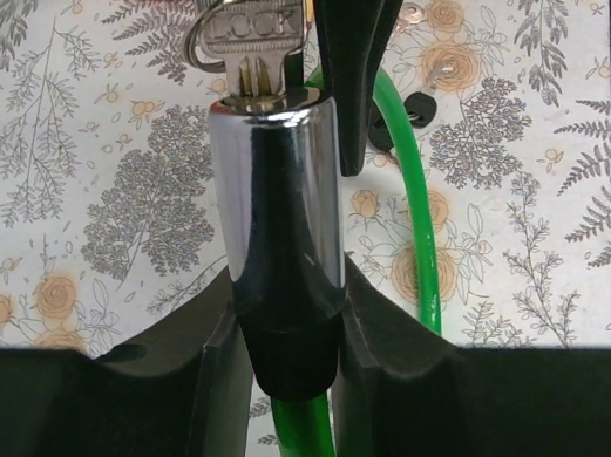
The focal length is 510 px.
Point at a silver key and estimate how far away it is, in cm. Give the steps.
Position in the image: (252, 34)
Endpoints: (202, 28), (304, 22)
Size in the image = sqrt((304 - 202)^2 + (28 - 22)^2) = 102 px
Actual size: about 1.8 cm
Distance from the camera = focal length * actual size / size in the image = 510 * 1.8 / 102 = 9.0 cm
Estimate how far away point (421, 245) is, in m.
0.302
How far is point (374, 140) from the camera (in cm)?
33.7
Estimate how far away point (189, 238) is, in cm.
33.4
